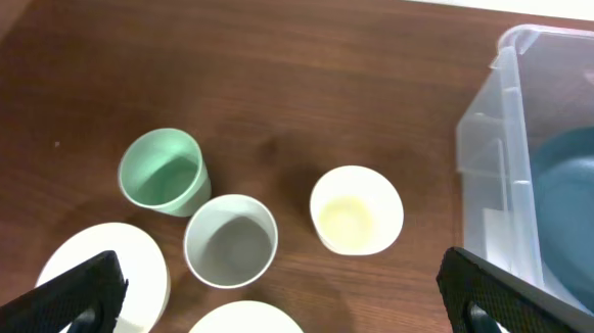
Suppose you trimmed away the right half of the picture. Would most of the container located at x=544, y=96 remain?
no

If someone blew on the container located at x=544, y=96 from the side facing away from the middle of the photo, which way would it drift in the image, right or left?
left

